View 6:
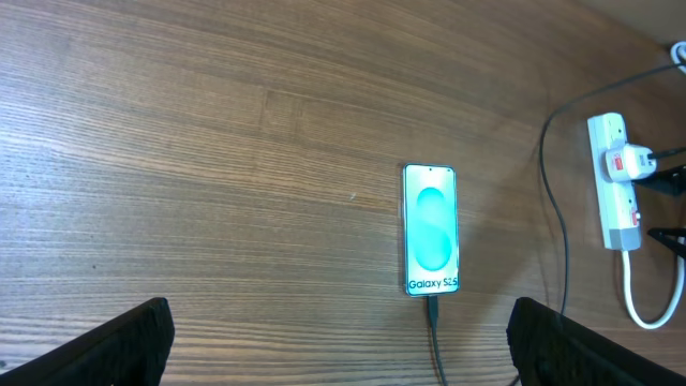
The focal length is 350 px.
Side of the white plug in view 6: right.
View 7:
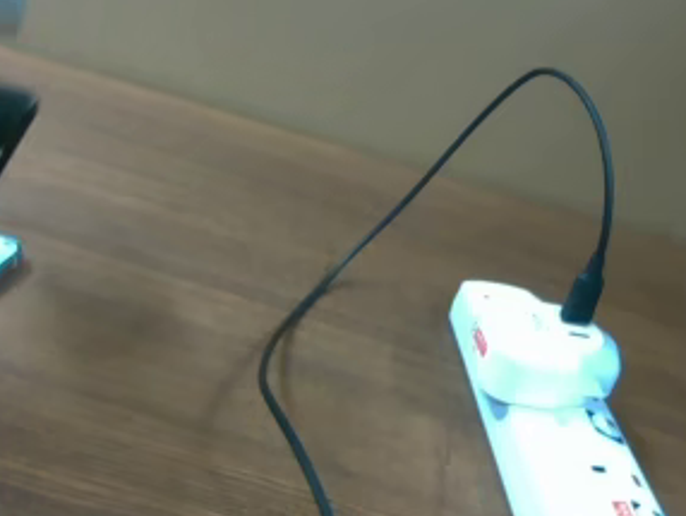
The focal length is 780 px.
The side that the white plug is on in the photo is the right.
